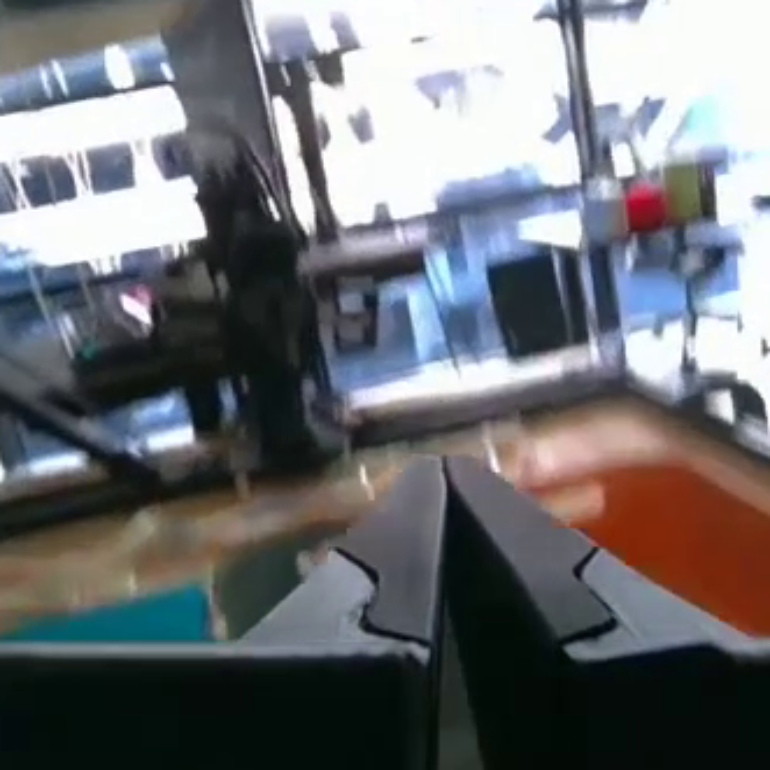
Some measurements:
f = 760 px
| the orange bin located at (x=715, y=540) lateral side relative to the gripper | right |
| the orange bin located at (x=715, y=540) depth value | 41.4 centimeters |
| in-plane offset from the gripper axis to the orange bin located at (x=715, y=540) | 17.3 centimeters right, 18.8 centimeters down |
